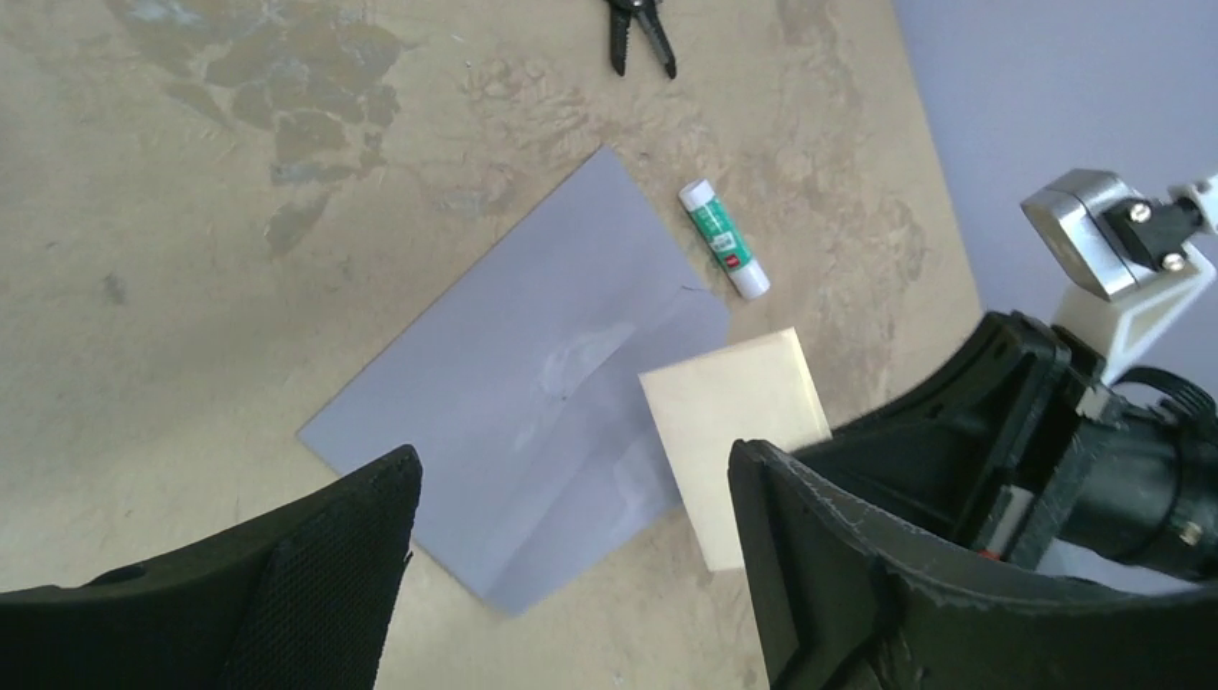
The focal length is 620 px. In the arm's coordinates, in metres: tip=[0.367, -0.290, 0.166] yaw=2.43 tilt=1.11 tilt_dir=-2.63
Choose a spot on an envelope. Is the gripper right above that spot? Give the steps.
Envelope: pixel (500, 387)
Where the gripper would land: (399, 451)
Gap right in the image ≈ 0.046 m
Gap up in the image ≈ 0.031 m
Image right, in the arm's axes = (cos(yaw), sin(yaw)) = (cos(2.43), sin(2.43)) = (-0.757, 0.653)
Image up, in the arm's axes = (-sin(yaw), cos(yaw)) = (-0.653, -0.757)
Move = gap right × image right + gap up × image up = 0.046 × (-0.757, 0.653) + 0.031 × (-0.653, -0.757) = (-0.055, 0.007) m
New position = tip + move = (0.367, -0.290) + (-0.055, 0.007) = (0.312, -0.283) m
Length of the move = √((-0.055)² + 0.007²) = 0.055 m
Lined up (within 0.02 m)? 0.055 ≥ 0.02, so no
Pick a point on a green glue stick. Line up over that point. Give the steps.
Green glue stick: pixel (717, 226)
Where the gripper would land: (399, 451)
Gap right in the image ≈ 0.179 m
Gap up in the image ≈ 0.136 m
Image right, in the arm's axes = (cos(yaw), sin(yaw)) = (cos(2.43), sin(2.43)) = (-0.757, 0.653)
Image up, in the arm's axes = (-sin(yaw), cos(yaw)) = (-0.653, -0.757)
Move = gap right × image right + gap up × image up = 0.179 × (-0.757, 0.653) + 0.136 × (-0.653, -0.757) = (-0.224, 0.014) m
New position = tip + move = (0.367, -0.290) + (-0.224, 0.014) = (0.143, -0.276) m
Length of the move = √((-0.224)² + 0.014²) = 0.224 m
Lined up already (within 0.02 m)? 0.224 ≥ 0.02, so no
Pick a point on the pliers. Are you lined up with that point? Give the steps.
Pliers: pixel (619, 29)
Where the gripper would land: (399, 451)
Gap right in the image ≈ 0.106 m
Gap up in the image ≈ 0.241 m
Image right, in the arm's axes = (cos(yaw), sin(yaw)) = (cos(2.43), sin(2.43)) = (-0.757, 0.653)
Image up, in the arm's axes = (-sin(yaw), cos(yaw)) = (-0.653, -0.757)
Move = gap right × image right + gap up × image up = 0.106 × (-0.757, 0.653) + 0.241 × (-0.653, -0.757) = (-0.238, -0.113) m
New position = tip + move = (0.367, -0.290) + (-0.238, -0.113) = (0.129, -0.403) m
Length of the move = √((-0.238)² + (-0.113)²) = 0.263 m
Lined up (within 0.02 m)? 0.263 ≥ 0.02, so no
